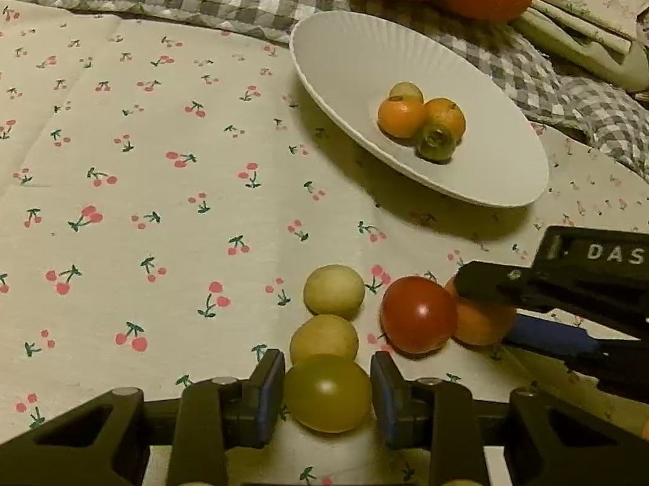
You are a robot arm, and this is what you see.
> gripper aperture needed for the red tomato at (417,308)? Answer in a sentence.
I'd say 4 centimetres.
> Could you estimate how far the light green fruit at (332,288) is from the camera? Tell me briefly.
20 centimetres.
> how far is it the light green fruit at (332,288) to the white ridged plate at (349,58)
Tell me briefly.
Around 21 centimetres, point to point.
